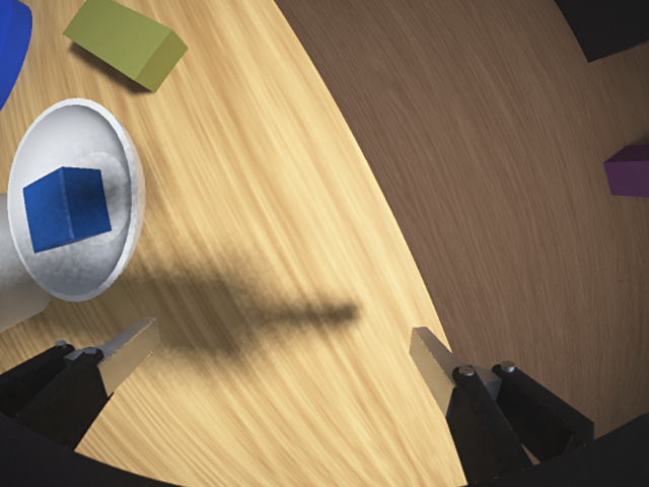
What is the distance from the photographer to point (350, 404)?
16.3 centimetres

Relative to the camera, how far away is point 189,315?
15.1 centimetres

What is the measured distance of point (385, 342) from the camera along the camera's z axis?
15.7 cm

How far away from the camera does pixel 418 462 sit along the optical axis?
17.4 centimetres

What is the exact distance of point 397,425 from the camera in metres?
0.167

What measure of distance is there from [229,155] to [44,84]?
15.2 centimetres

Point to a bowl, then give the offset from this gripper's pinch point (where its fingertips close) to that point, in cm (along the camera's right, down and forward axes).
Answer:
[85, 147], offset (-11.2, -9.0, 1.1)

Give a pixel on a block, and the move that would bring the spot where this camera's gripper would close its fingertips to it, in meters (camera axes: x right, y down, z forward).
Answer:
(127, 41), offset (-0.077, -0.136, -0.011)

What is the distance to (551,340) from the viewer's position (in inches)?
44.90

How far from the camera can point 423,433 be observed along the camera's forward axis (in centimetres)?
17.0

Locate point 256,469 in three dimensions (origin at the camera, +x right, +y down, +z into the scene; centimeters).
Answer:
(-4.7, 15.4, 17.0)

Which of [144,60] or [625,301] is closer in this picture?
[144,60]

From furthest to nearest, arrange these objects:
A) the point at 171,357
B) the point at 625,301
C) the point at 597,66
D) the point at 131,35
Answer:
the point at 625,301
the point at 597,66
the point at 171,357
the point at 131,35

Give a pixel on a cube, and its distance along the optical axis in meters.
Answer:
(66, 207), 0.102 meters

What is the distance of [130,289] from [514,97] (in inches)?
52.10

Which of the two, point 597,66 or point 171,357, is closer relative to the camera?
point 171,357

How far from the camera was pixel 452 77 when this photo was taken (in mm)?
952

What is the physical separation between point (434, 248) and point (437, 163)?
29.4 cm

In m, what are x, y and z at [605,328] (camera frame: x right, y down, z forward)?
(1.533, 0.461, 1.158)

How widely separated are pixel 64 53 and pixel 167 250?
0.505ft
